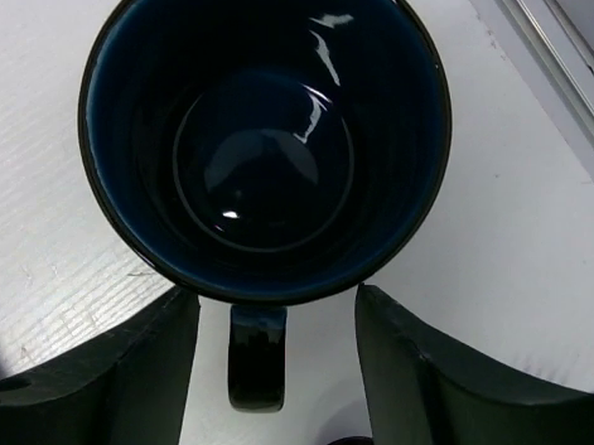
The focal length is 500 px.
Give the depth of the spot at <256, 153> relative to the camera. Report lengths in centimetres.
18.6 centimetres

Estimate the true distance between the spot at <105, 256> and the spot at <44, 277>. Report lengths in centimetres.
2.5 centimetres

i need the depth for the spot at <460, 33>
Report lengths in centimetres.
21.3 centimetres

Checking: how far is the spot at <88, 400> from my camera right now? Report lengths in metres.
0.065 metres

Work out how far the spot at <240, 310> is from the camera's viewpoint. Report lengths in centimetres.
12.9 centimetres

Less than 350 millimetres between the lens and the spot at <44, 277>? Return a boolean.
true

